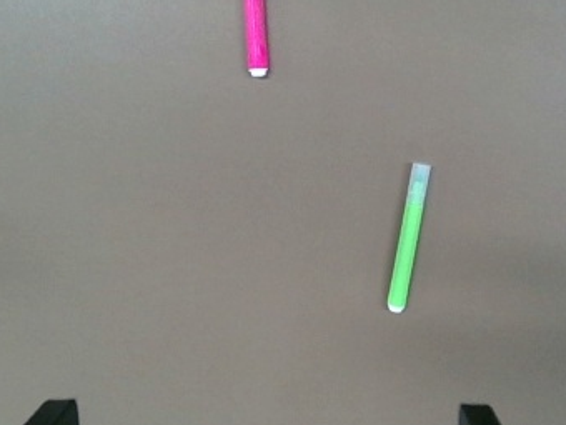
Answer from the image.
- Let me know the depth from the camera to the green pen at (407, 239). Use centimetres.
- 55.4 centimeters.
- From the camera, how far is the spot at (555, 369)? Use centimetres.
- 57.9 centimeters.
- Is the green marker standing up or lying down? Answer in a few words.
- Lying down
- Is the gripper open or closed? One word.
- Open
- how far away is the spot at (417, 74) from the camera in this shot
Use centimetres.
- 53.3 centimeters.
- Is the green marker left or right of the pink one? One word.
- Right
